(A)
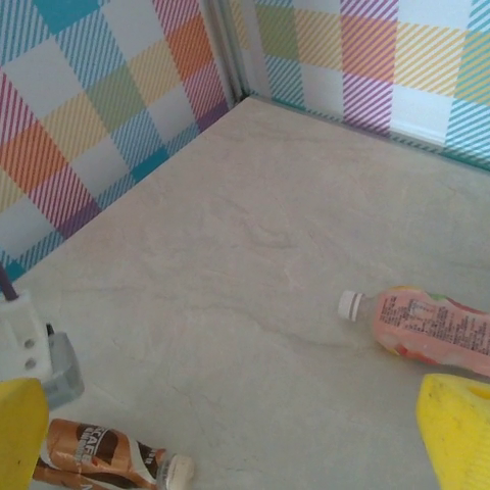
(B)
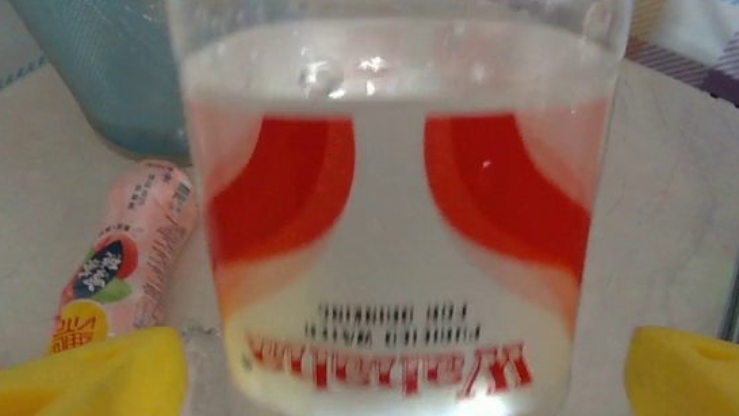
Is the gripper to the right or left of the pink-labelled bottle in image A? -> left
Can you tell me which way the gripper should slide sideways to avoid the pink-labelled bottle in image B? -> right
